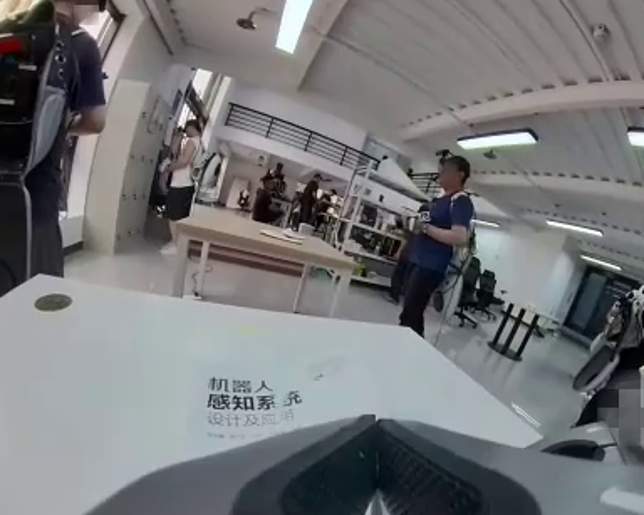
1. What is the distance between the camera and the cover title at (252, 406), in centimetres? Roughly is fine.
23cm
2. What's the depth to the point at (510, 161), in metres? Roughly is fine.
3.48m
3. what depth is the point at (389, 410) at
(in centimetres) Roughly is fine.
27cm
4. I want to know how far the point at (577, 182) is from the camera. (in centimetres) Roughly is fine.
272cm
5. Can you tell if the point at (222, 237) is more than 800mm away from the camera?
yes
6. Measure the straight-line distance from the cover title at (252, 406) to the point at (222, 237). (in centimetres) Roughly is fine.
118cm
